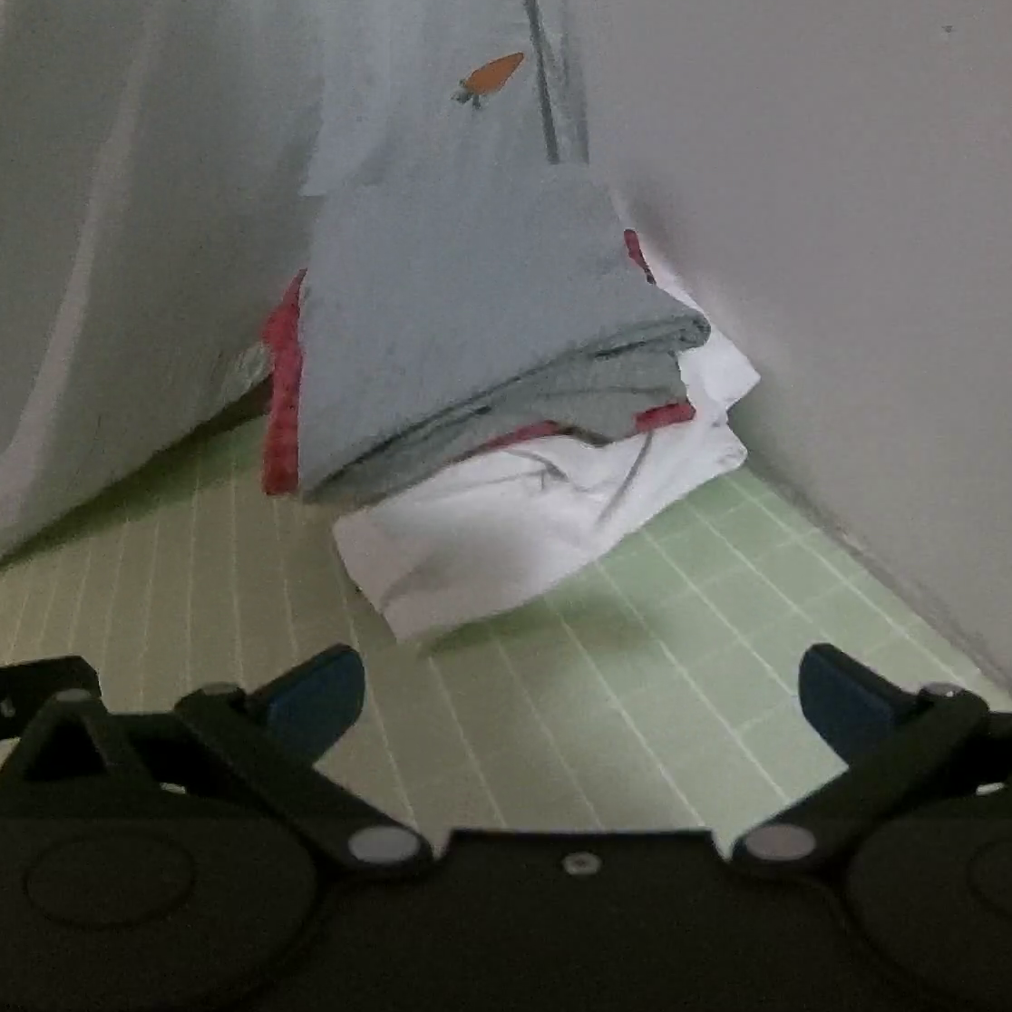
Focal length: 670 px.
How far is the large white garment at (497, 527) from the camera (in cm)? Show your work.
Real size ≈ 22.4 cm
Opposite edges: (366, 594), (727, 410)
Size in pixels = √((727 - 366)² + (594 - 410)²) = 405 px
Distance from the camera = focal length × real size / size in pixels = 670 × 22.4 / 405 = 37.1 cm
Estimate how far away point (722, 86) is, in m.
0.328
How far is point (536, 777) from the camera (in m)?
0.282
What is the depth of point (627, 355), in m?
0.324
